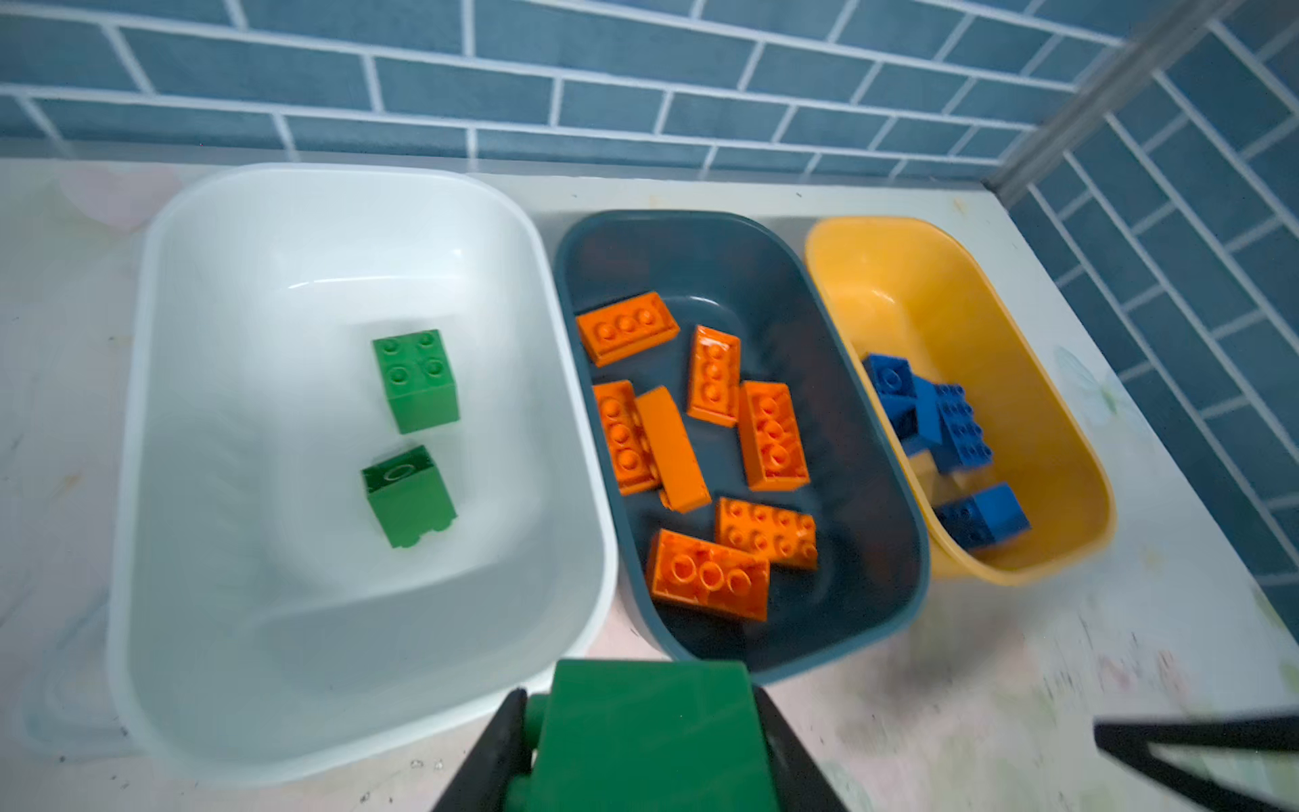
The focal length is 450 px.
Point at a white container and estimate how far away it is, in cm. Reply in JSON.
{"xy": [304, 647], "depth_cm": 20.2}
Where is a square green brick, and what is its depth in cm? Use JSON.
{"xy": [413, 356], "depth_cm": 22.2}
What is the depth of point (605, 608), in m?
0.180
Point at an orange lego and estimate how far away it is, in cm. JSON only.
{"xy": [697, 573], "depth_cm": 24.2}
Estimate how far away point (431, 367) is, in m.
0.223
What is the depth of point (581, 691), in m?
0.076
